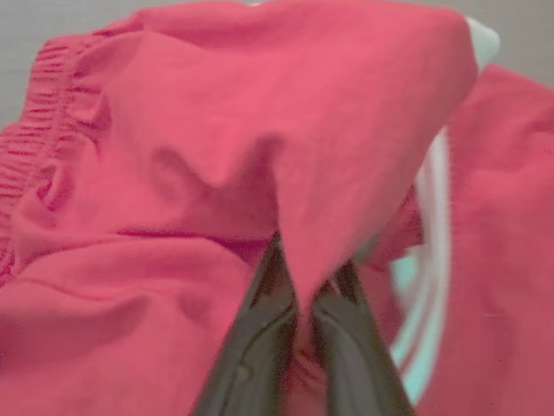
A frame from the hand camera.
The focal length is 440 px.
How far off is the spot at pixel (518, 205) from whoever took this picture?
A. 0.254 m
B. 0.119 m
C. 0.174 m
C. 0.174 m
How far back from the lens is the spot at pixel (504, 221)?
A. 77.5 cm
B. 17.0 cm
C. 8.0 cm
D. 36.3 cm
B. 17.0 cm
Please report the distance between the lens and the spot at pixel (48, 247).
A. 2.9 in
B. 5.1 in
B. 5.1 in
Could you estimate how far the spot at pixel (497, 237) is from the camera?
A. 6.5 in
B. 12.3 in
A. 6.5 in
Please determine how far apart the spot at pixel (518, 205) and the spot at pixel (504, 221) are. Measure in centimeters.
1.1 cm
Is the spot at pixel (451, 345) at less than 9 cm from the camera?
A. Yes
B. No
B. No
